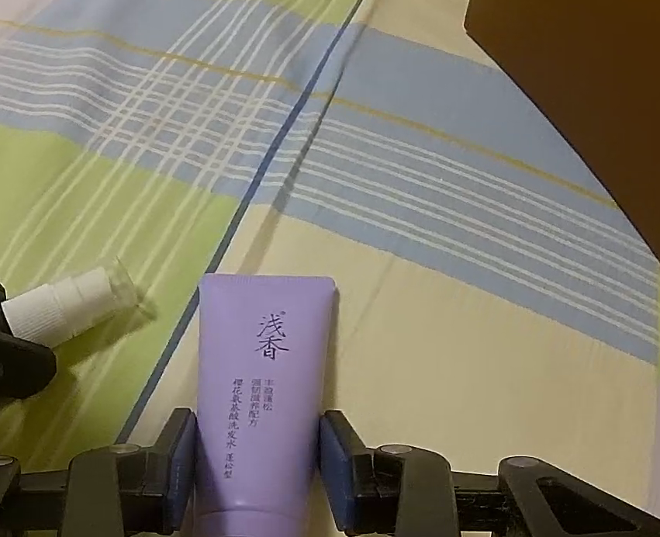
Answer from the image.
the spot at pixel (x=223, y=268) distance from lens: 20 cm
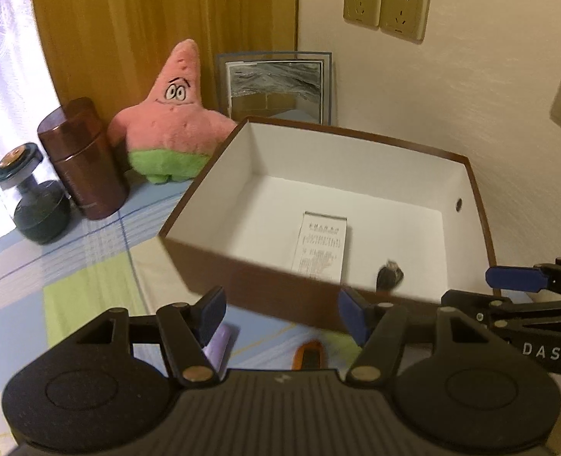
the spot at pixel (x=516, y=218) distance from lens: 31 cm
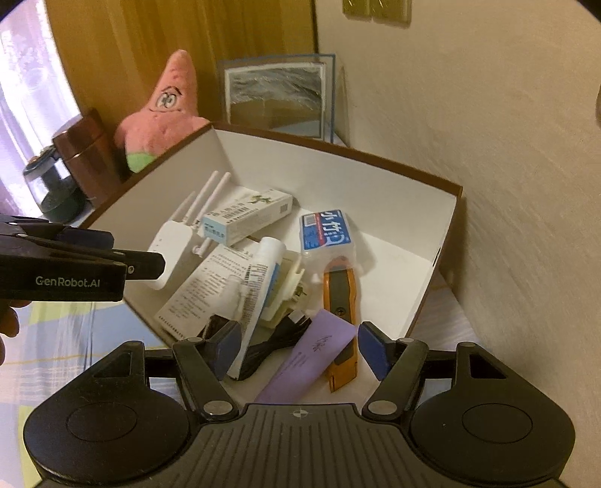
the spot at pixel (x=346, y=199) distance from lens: 32 cm
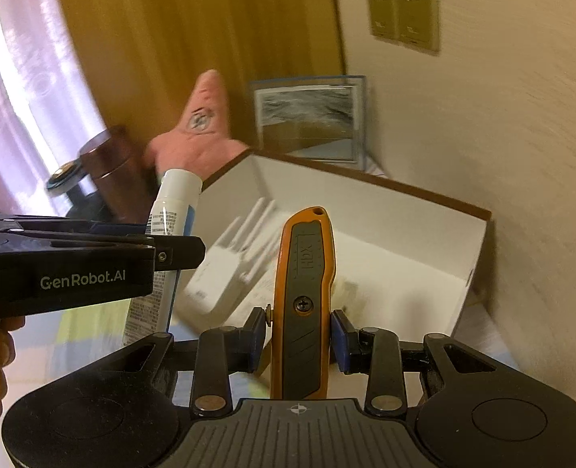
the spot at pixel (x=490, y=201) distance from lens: 26 cm
